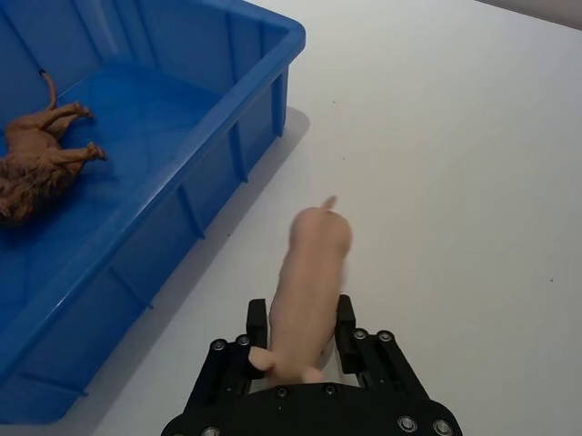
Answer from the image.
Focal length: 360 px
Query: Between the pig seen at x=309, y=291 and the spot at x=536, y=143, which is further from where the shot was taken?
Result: spot at x=536, y=143
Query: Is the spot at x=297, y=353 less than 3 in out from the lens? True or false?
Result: false
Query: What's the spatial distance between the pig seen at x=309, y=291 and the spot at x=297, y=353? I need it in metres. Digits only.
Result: 0.026
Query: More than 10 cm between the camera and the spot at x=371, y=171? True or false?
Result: true
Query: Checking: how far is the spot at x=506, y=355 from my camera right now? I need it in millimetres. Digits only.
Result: 182
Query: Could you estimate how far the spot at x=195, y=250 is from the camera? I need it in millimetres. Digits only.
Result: 204
